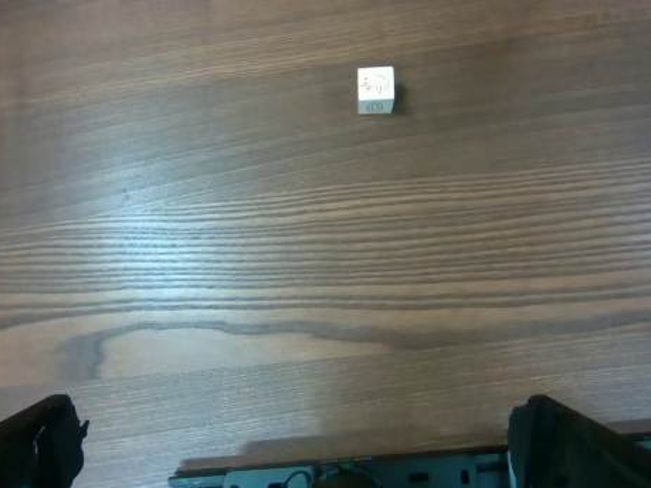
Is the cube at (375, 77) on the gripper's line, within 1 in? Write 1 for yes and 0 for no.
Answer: 0
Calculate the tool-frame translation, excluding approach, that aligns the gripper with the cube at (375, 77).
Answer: right by 5.9 cm; up by 3.8 cm
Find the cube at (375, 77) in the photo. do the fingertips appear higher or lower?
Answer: lower
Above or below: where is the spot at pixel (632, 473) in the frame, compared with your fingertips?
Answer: below
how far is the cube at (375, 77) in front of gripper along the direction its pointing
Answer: 34.0 cm
